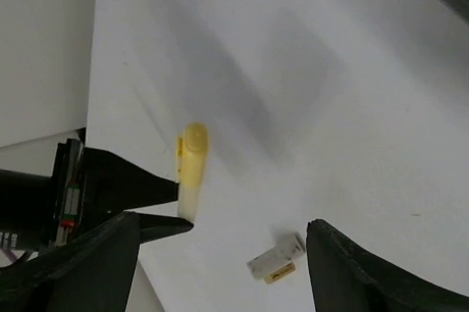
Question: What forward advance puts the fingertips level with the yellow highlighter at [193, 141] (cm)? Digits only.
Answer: 7.4

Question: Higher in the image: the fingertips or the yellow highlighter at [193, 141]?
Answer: the yellow highlighter at [193, 141]

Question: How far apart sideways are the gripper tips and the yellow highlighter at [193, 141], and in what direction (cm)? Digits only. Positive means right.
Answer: -1.9

